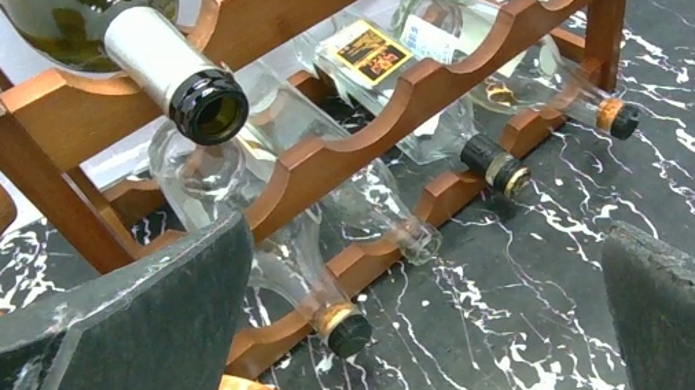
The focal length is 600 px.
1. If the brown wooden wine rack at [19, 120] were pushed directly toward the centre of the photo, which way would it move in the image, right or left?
right
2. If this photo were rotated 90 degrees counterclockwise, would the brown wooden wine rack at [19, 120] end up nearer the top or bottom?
bottom
